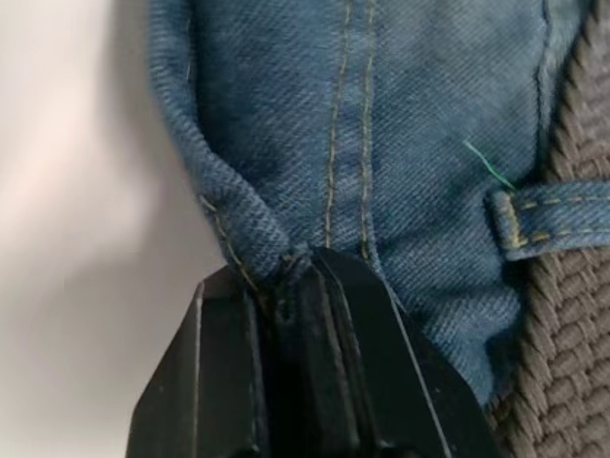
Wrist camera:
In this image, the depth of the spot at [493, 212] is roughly 4in.
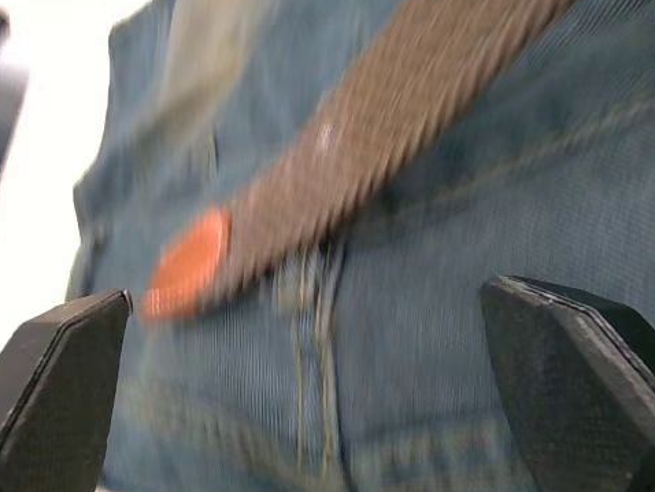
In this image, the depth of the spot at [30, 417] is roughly 2in.
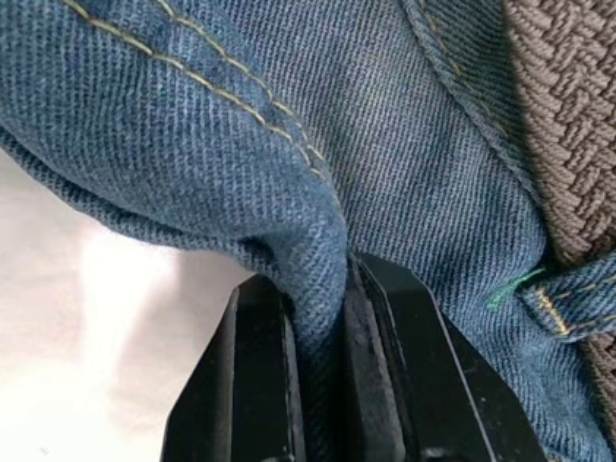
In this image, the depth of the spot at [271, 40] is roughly 4in.
